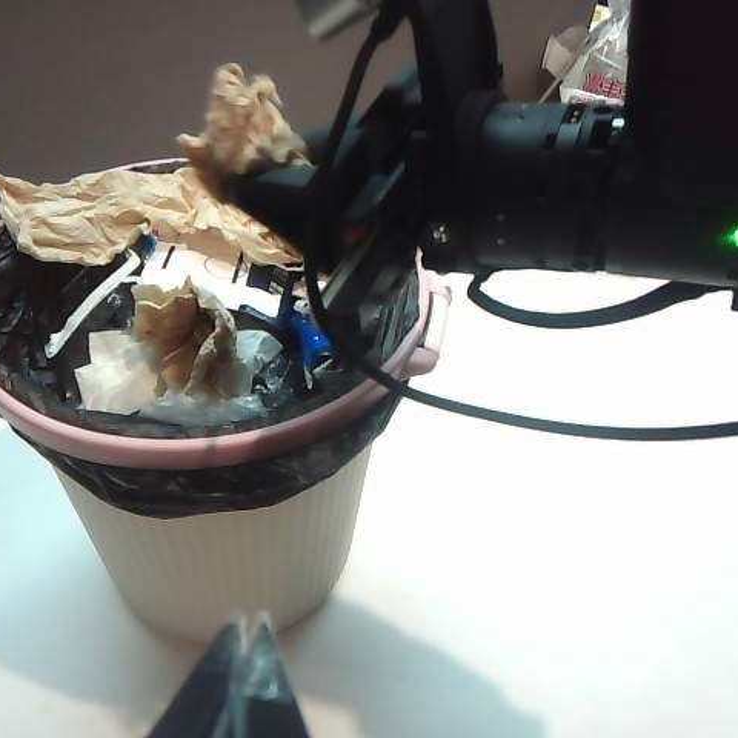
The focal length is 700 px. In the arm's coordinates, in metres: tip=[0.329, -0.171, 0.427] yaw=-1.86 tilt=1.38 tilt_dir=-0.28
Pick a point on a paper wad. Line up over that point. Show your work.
Paper wad: pixel (245, 125)
Going straight down, the gripper lands: below the image
Offset right in the image: about -0.024 m
Offset up in the image: about 0.232 m
Image right, in the arm's axes = (cos(yaw), sin(yaw)) = (cos(-1.86), sin(-1.86)) = (-0.285, -0.958)
Image up, in the arm's axes = (-sin(yaw), cos(yaw)) = (0.958, -0.285)
Move = offset right * image right + offset up * image up = -0.024 * (-0.285, -0.958) + 0.232 * (0.958, -0.285) = (0.229, -0.043) m
Goal = tip + move = (0.329, -0.171) + (0.229, -0.043) = (0.558, -0.214) m
Distance to move = sqrt(0.229^2 + (-0.043)^2) = 0.233 m
Lined up before moving (within 0.02 m)? 0.233 >= 0.02, so no
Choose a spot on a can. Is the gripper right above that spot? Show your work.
Can: pixel (228, 555)
Going straight down, the gripper lands: below the image
Offset right in the image: about -0.042 m
Offset up in the image: about 0.185 m
Image right, in the arm's axes = (cos(yaw), sin(yaw)) = (cos(-1.86), sin(-1.86)) = (-0.285, -0.958)
Image up, in the arm's axes = (-sin(yaw), cos(yaw)) = (0.958, -0.285)
Move = offset right * image right + offset up * image up = -0.042 * (-0.285, -0.958) + 0.185 * (0.958, -0.285) = (0.189, -0.012) m
Goal = tip + move = (0.329, -0.171) + (0.189, -0.012) = (0.518, -0.183) m
Distance to move = sqrt(0.189^2 + (-0.012)^2) = 0.189 m
Lined up (within 0.02 m)? 0.189 >= 0.02, so no
